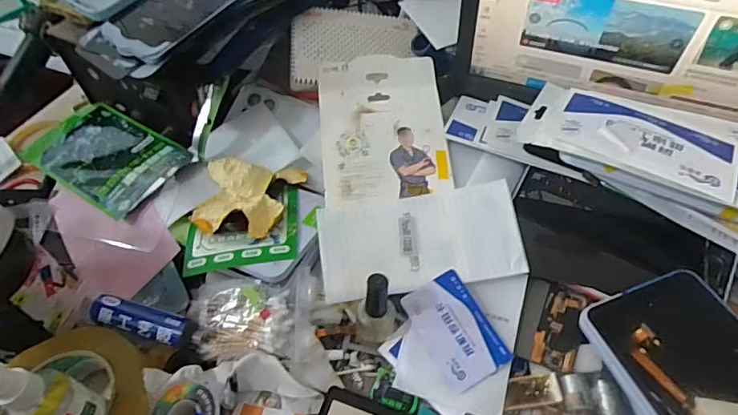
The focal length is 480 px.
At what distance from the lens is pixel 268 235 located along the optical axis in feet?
1.373

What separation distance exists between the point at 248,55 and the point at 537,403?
39.7cm

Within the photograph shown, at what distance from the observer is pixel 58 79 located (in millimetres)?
681

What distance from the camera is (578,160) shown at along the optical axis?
0.388 meters

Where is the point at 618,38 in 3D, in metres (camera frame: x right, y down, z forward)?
(0.209, -0.141, 0.399)

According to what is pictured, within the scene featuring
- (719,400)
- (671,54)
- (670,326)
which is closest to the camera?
(719,400)

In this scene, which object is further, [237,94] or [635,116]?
[237,94]

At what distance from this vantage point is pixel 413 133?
46.1 centimetres

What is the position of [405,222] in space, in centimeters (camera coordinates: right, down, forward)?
(3.2, 1.3, 42.2)

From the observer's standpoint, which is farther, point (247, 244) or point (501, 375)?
point (247, 244)

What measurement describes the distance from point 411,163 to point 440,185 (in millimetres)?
35

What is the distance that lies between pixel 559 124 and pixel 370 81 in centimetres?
18.8

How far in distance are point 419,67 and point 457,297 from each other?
23.4 centimetres

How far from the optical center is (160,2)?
462 millimetres

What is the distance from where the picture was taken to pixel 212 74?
0.446 metres

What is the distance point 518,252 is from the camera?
0.399m

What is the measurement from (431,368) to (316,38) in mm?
345

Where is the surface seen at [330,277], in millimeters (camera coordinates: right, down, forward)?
(-32, 60, 406)

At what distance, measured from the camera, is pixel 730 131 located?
39.7 cm

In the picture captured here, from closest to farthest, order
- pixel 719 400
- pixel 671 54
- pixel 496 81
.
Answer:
pixel 719 400, pixel 671 54, pixel 496 81

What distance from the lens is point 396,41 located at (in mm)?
524

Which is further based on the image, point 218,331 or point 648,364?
point 218,331

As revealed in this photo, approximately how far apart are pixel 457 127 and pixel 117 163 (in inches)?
13.67
